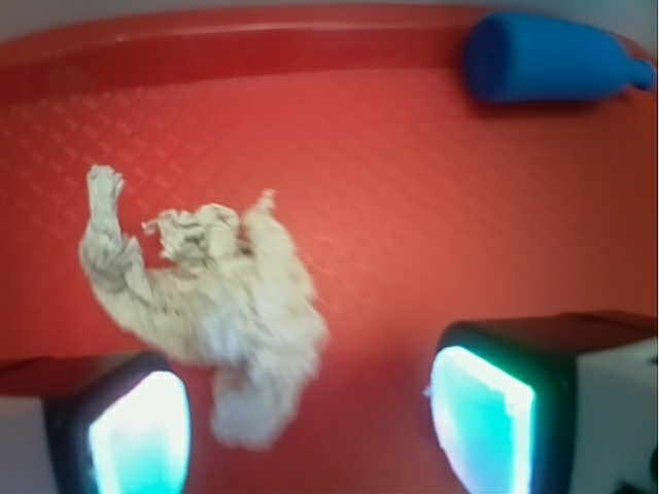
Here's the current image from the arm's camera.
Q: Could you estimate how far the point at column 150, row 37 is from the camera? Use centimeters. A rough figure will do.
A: 10
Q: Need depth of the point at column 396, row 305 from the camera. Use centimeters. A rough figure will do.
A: 11
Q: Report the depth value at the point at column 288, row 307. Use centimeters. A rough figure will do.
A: 7
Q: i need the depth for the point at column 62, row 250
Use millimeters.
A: 100
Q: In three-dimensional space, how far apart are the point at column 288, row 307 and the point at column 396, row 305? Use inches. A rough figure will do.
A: 2
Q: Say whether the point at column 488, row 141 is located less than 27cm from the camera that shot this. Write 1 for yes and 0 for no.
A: 1
